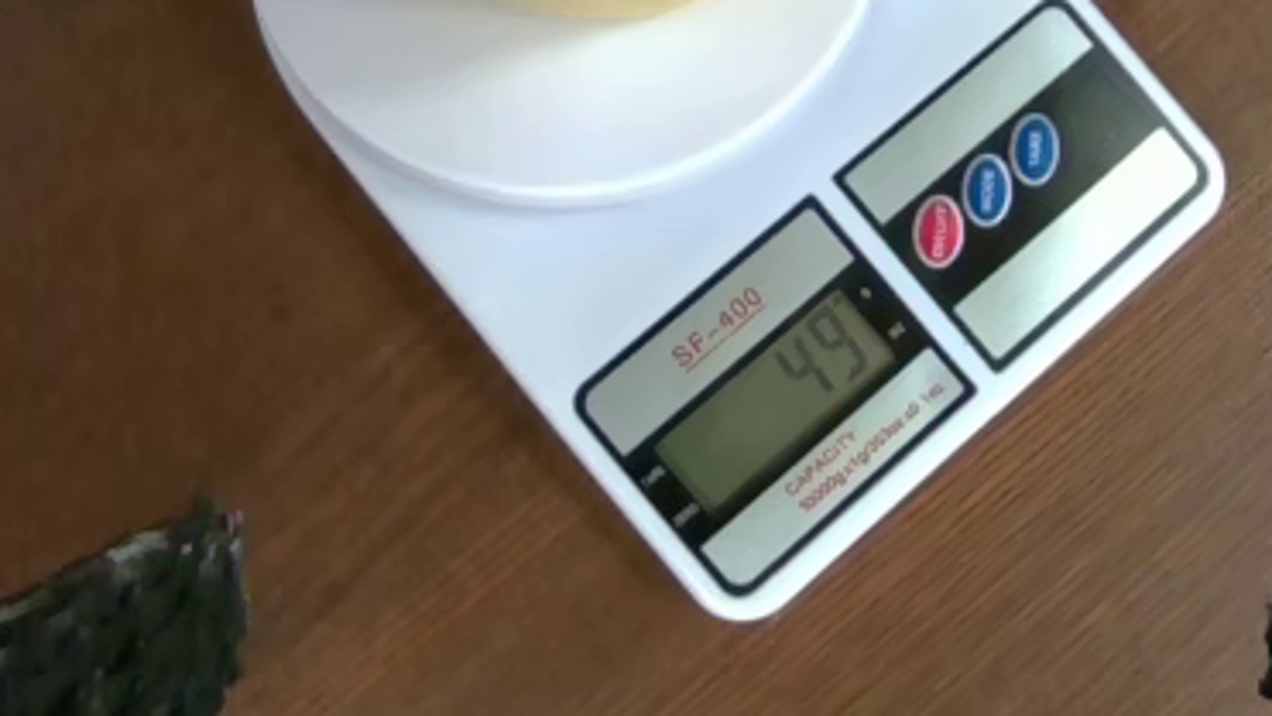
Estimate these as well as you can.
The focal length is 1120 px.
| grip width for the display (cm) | 1.9 |
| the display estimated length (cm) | 5.0 |
